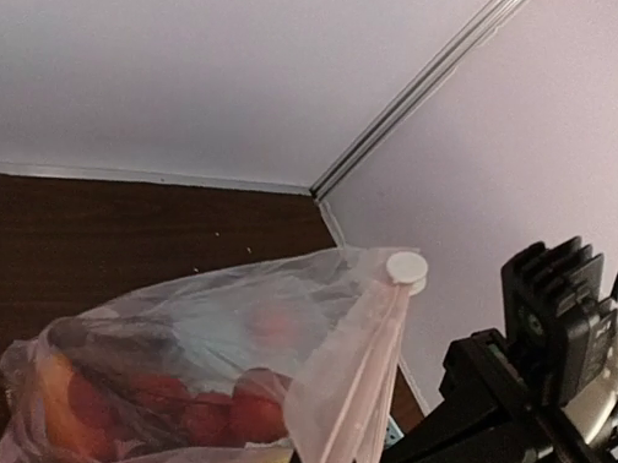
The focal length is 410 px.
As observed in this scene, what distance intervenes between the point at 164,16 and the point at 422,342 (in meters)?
0.67

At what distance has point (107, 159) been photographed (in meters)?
0.57

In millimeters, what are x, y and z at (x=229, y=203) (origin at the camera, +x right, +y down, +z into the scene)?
(-136, -47, 702)

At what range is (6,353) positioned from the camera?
13.42 inches

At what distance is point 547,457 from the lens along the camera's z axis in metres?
0.13

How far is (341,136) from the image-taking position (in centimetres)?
79.0

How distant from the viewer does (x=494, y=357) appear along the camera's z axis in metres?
0.17

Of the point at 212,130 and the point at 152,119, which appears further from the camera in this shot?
the point at 212,130

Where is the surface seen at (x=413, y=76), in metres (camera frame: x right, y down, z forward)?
(0.196, -0.292, 0.722)

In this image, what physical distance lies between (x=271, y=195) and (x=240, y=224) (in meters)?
0.12

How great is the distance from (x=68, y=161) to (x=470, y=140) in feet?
2.16

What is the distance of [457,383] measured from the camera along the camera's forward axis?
171 mm

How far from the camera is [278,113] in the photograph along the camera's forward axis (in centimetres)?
65.9

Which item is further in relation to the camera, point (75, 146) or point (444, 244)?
point (444, 244)

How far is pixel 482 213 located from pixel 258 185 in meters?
0.41

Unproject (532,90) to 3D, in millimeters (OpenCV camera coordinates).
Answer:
(376, -240, 599)

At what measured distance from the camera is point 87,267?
0.47 metres

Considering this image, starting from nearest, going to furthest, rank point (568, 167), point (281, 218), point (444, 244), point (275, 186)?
point (568, 167)
point (444, 244)
point (281, 218)
point (275, 186)

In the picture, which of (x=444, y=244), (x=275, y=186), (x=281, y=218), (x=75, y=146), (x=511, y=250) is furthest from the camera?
(x=275, y=186)

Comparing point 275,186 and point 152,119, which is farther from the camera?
point 275,186

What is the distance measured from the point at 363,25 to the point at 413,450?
23.20 inches

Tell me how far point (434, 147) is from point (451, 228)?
6.07 inches

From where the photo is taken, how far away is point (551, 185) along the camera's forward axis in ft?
1.90
